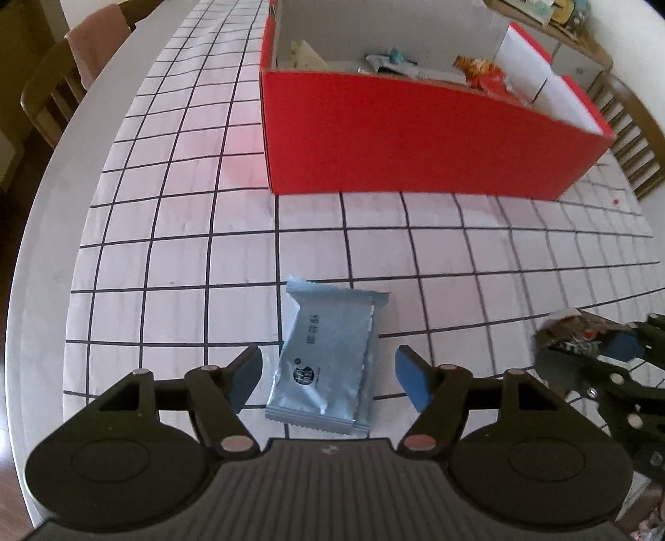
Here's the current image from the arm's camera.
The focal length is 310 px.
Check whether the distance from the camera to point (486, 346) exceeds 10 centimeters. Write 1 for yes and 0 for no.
1
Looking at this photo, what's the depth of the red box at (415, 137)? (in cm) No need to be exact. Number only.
17
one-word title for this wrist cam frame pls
Snack
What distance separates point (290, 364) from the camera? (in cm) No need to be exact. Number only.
16
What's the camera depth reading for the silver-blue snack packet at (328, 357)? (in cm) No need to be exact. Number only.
16
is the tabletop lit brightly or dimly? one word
Brightly
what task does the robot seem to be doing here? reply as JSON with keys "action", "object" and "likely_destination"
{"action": "pick and place", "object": "silver-blue packet", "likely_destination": "red box"}
